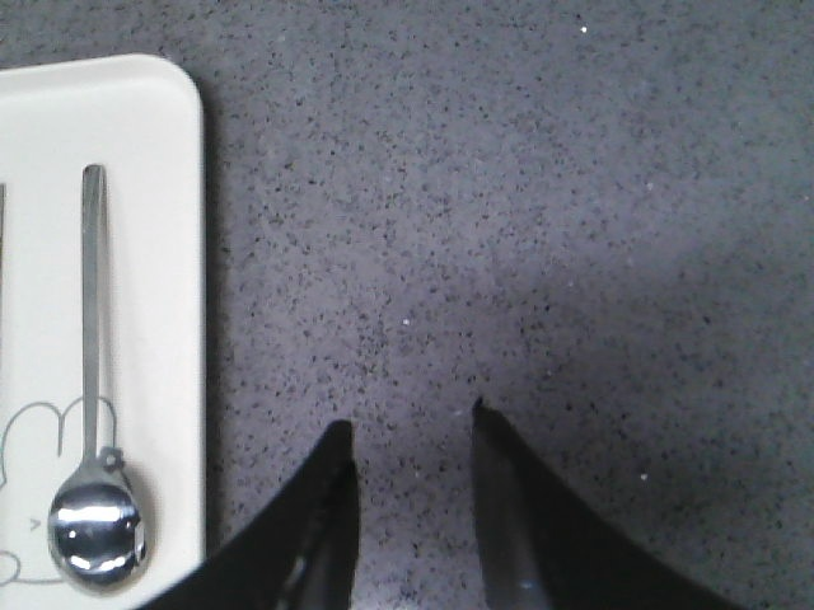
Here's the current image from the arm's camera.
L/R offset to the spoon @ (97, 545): Left by 11.6 centimetres
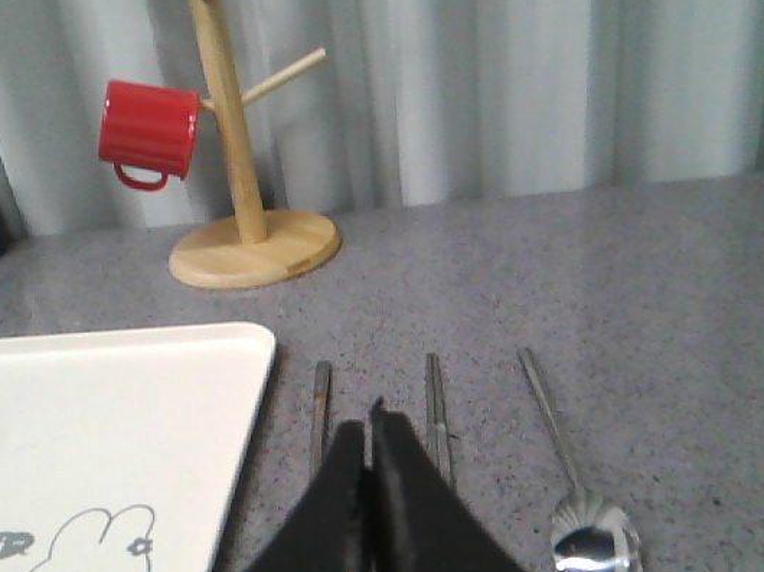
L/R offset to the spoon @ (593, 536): Right by 9.7 centimetres
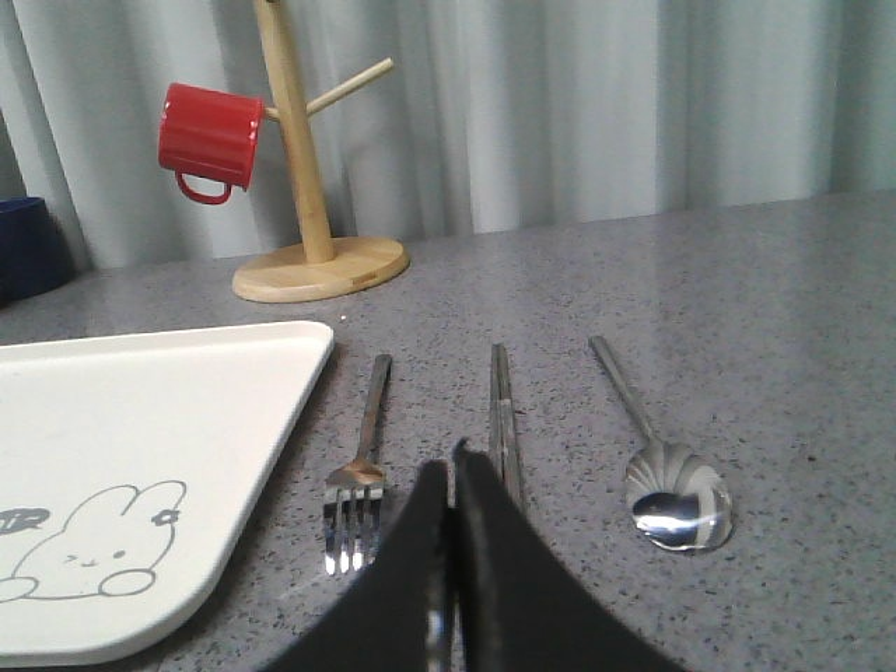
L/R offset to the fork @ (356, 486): Left by 3.8 centimetres
